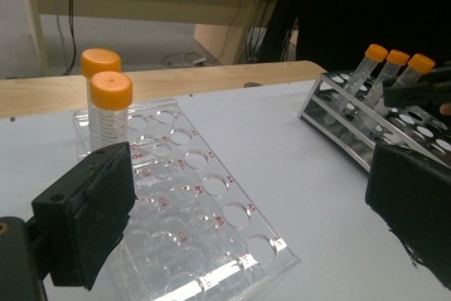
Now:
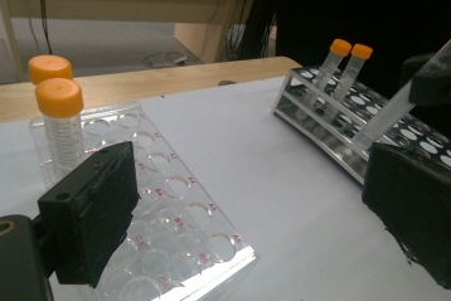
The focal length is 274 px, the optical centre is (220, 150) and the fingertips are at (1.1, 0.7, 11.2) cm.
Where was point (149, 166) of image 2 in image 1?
[188, 163]
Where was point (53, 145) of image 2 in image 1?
[98, 137]
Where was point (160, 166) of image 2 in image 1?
[198, 164]
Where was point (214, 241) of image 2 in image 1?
[255, 242]
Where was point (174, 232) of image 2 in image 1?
[214, 230]
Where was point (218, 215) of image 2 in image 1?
[257, 216]
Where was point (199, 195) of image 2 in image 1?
[238, 195]
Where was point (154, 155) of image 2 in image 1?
[191, 152]
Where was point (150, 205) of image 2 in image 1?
[190, 203]
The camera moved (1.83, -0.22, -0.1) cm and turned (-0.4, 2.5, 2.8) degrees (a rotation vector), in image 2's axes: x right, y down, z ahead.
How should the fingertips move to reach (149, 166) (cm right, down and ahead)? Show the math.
In image 1: (188, 163)
Lens distortion: small
Corrected for the turn = (188, 163) rotated by (0.4, -2.5, -2.8) degrees = (176, 163)
Shift in x = 176 - 149 = 27 px
Pixels from centre = 176 - 220 = -44 px
Depth = (focal length * move right - pixels from centre * move ahead) / shift = (274 * 1.83 - (-44) * (-0.1)) / 27 = (501.42 - 4.4) / 27 = 497.02 / 27 = 18.4 cm
Right of the camera = (x - centre x) * depth / focal length = (149 - 220) * 18.4 / 274 = -4.8 cm
Down from the camera = (y - centre y) * depth / focal length = (166 - 150) * 18.4 / 274 = 1.1 cm
Offset = (right, down, depth) - fingertips = (-4.8, 1.1, 18.4) - (1.1, 0.7, 11.2) = (-5.9, 0.4, 7.2) cm
Between the fingers? no
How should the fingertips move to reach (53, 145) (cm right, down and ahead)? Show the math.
In image 1: (98, 137)
Lens distortion: small
Corrected for the turn = (98, 137) rotated by (0.4, -2.5, -2.8) degrees = (83, 141)
Shift in x = 83 - 53 = 30 px
Pixels from centre = 83 - 220 = -137 px
Depth = (focal length * move right - pixels from centre * move ahead) / shift = (274 * 1.83 - (-137) * (-0.1)) / 30 = (501.42 - 13.7) / 30 = 487.72 / 30 = 16.3 cm
Right of the camera = (x - centre x) * depth / focal length = (53 - 220) * 16.3 / 274 = -9.9 cm
Down from the camera = (y - centre y) * depth / focal length = (145 - 150) * 16.3 / 274 = -0.3 cm
Offset = (right, down, depth) - fingertips = (-9.9, -0.3, 16.3) - (1.1, 0.7, 11.2) = (-11.0, -1.0, 5.1) cm
Between the fingers? no
